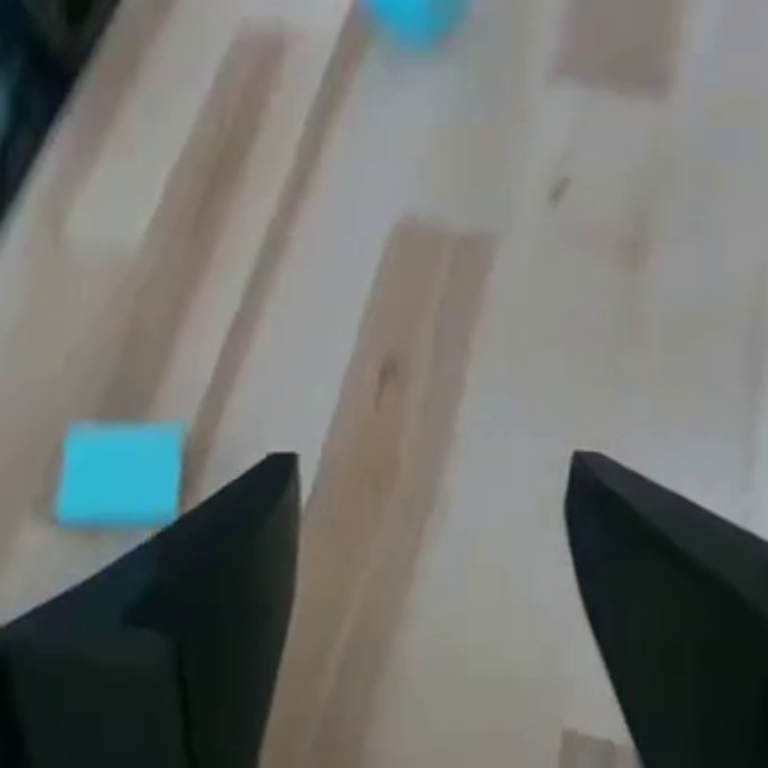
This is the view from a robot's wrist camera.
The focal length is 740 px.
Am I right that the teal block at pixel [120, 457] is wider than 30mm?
Yes
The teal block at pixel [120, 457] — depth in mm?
251
